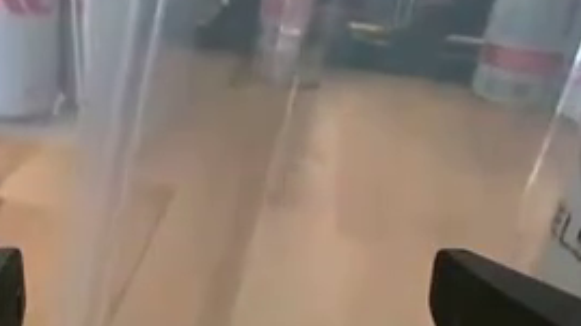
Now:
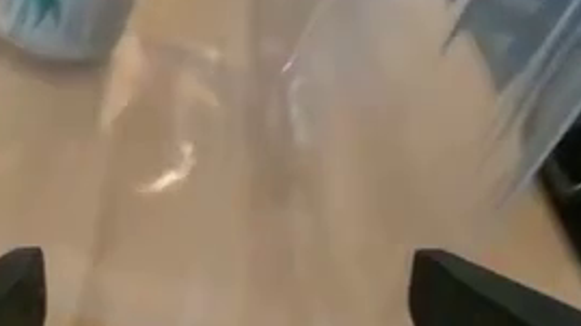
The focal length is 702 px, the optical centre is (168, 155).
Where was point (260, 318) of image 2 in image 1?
out of view
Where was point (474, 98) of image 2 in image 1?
out of view
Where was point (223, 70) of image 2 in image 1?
out of view
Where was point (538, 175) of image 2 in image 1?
out of view
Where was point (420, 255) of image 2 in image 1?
on the gripper
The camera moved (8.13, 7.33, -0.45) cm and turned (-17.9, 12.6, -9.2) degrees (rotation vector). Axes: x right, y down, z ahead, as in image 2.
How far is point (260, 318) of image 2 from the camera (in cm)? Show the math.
Match in image 1: out of view, so can't triangulate
Depth ≈ 20.2 cm
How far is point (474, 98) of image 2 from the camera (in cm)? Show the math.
Match in image 1: out of view, so can't triangulate
Depth ≈ 35.3 cm
